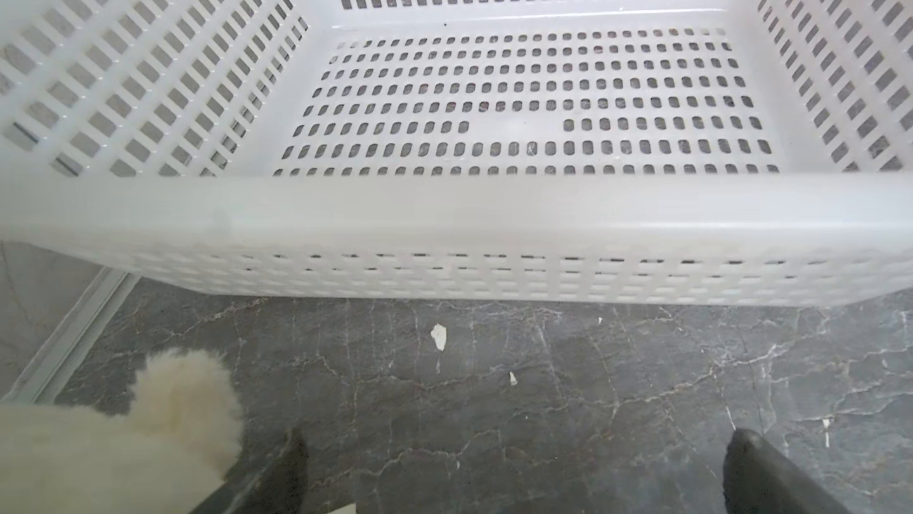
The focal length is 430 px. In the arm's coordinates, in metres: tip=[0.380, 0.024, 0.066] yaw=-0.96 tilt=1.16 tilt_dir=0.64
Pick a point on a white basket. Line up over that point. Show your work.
White basket: at (713, 52)
Where the gripper would land: (526, 501)
Offset right in the image ≈ 0.113 m
Offset up in the image ≈ 0.207 m
Image right, in the arm's axes = (cos(yaw), sin(yaw)) = (cos(-0.96), sin(-0.96)) = (0.574, -0.819)
Image up, in the arm's axes = (-sin(yaw), cos(yaw)) = (0.819, 0.574)
Move = offset right × image right + offset up × image up = 0.113 × (0.574, -0.819) + 0.207 × (0.819, 0.574) = (0.234, 0.026) m
Target = tip + move = (0.380, 0.024) + (0.234, 0.026) = (0.614, 0.050) m
Distance to move = √(0.234² + 0.026²) = 0.235 m
Lined up before moving (within 0.02 m)? 0.235 ≥ 0.02, so no
